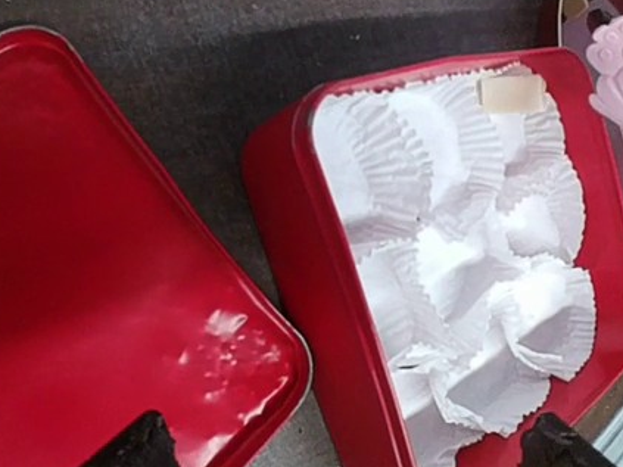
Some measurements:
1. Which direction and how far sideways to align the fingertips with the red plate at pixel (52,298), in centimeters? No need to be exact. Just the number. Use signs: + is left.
11
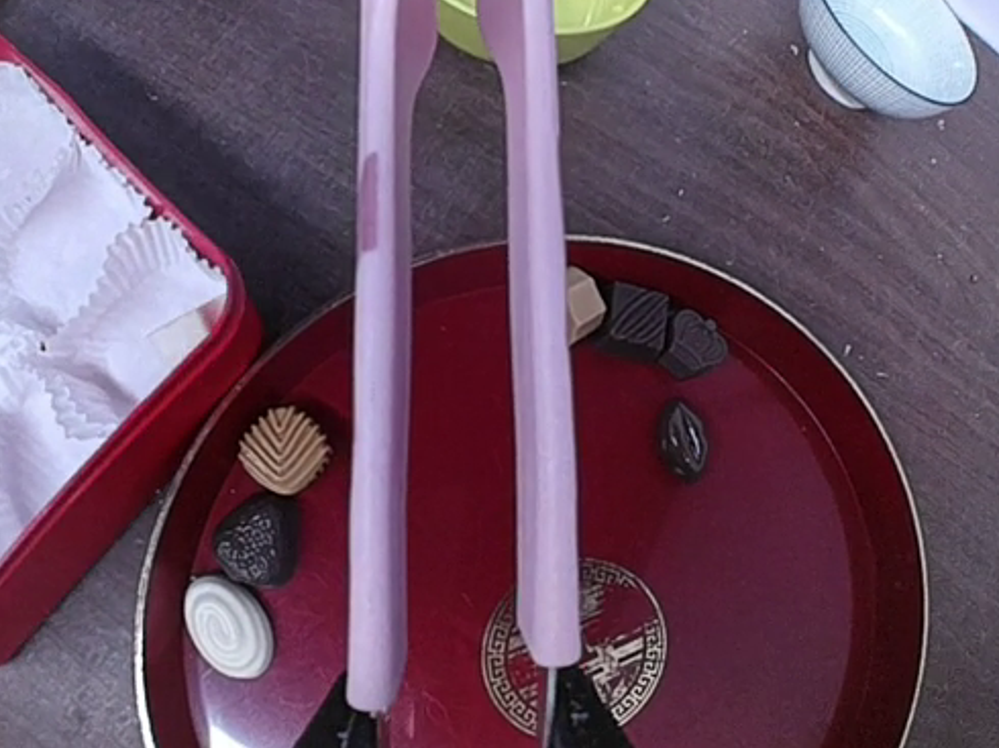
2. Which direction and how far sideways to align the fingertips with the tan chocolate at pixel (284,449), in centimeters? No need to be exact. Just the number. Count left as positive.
6
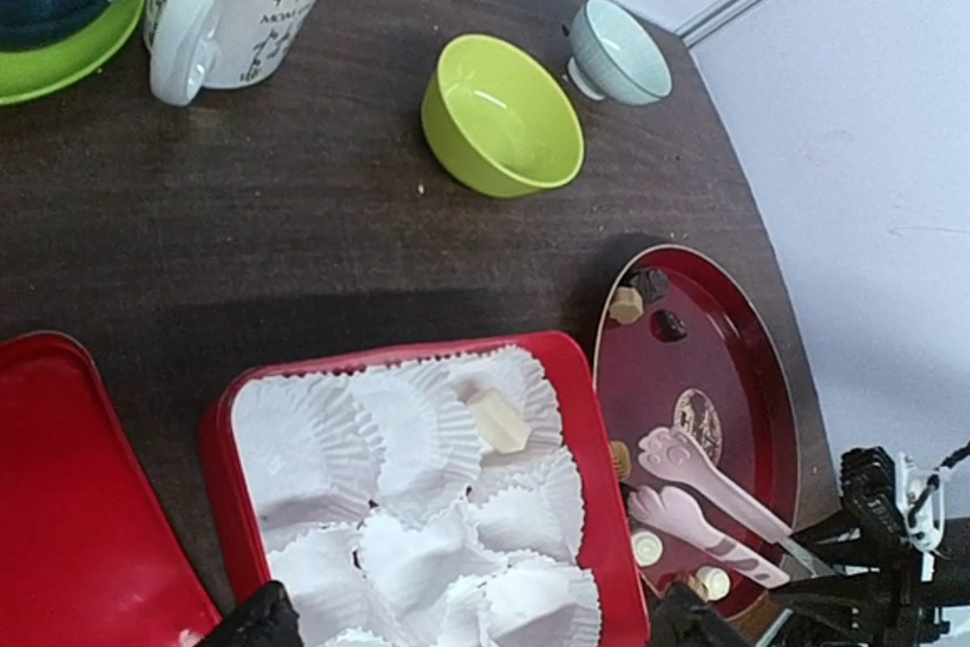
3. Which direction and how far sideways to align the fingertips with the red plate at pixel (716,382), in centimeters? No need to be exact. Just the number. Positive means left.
-21
